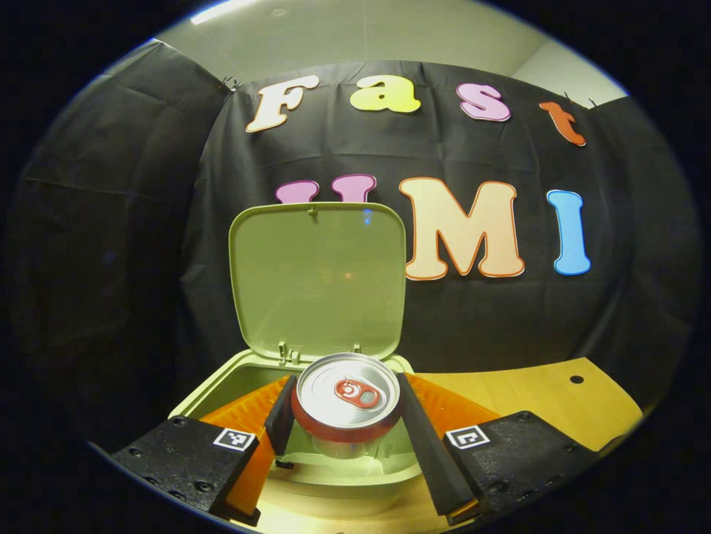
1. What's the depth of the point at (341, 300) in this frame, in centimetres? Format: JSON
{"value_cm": 25}
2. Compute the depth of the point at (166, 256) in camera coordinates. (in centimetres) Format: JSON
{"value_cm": 58}
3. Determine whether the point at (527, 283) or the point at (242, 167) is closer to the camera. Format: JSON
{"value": "point at (527, 283)"}
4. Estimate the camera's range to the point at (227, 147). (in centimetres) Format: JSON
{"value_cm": 66}
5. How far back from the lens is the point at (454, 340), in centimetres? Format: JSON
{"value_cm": 60}
